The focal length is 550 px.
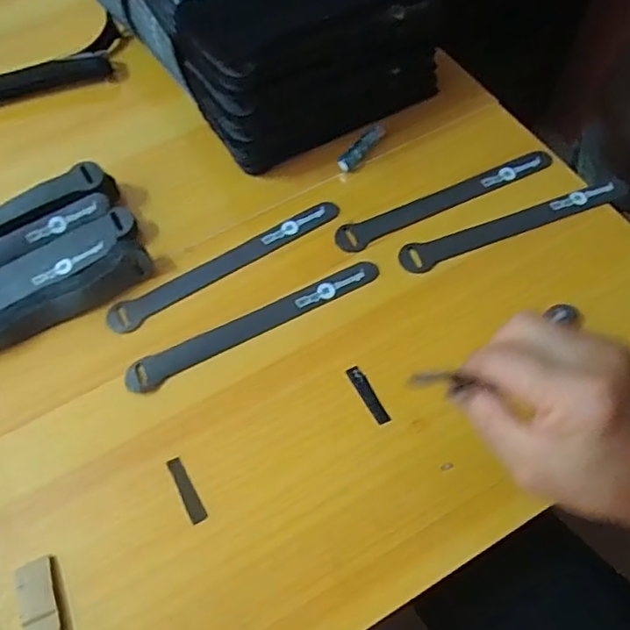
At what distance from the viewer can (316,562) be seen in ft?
1.074

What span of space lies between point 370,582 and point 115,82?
52.1 centimetres

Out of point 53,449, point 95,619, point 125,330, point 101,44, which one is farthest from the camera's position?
point 101,44

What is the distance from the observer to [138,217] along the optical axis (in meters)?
0.459

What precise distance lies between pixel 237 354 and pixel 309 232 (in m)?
0.120

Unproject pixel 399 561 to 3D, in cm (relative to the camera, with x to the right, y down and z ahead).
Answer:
(5.0, 14.6, 32.7)

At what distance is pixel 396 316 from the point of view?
40.2cm

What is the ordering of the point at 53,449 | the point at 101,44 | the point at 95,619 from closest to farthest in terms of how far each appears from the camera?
the point at 95,619 → the point at 53,449 → the point at 101,44

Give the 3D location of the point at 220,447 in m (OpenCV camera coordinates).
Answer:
(-0.062, 0.086, 0.361)

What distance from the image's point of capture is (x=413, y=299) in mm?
409

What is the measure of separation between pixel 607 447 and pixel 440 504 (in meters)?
0.134

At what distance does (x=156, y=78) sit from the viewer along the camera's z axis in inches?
22.38

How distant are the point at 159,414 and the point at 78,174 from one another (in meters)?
0.209

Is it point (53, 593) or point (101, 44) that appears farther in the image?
point (101, 44)

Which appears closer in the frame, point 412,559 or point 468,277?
point 412,559

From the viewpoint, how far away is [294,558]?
0.329 metres

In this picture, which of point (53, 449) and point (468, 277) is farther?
point (468, 277)

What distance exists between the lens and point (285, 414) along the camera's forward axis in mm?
367

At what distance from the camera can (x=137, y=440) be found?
368 millimetres

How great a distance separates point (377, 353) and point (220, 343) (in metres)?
0.114

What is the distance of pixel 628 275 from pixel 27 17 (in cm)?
68.8

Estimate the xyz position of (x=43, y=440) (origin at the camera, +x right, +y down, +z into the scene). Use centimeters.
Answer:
(-18.3, 8.4, 37.2)

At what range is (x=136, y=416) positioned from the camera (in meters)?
0.376
